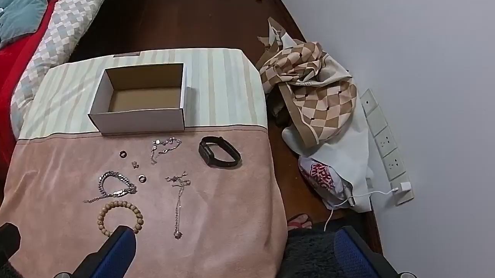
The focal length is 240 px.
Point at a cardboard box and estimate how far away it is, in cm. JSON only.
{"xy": [135, 99], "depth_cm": 47.1}
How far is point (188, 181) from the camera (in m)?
0.413
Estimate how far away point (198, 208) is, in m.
0.395
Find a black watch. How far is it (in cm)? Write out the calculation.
Pixel: (205, 151)
Endpoints: (198, 150), (240, 154)
Apparent size = √((240 − 198)² + (154 − 150)²) = 42 px
Actual size ≈ 7.5 cm
Depth = focal length × actual size ÷ apparent size = 240 × 7.5 ÷ 42 = 42.9 cm
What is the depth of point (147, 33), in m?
1.236
